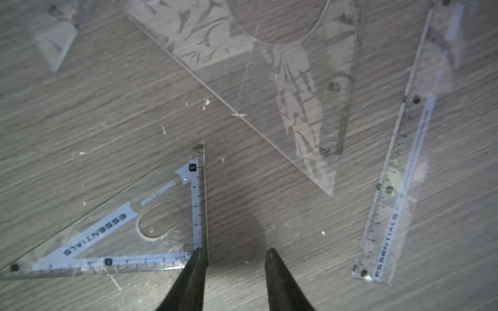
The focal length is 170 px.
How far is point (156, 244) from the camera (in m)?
0.097
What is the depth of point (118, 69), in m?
0.088
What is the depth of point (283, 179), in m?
0.097
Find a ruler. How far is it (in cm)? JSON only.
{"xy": [440, 51], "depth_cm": 9.4}
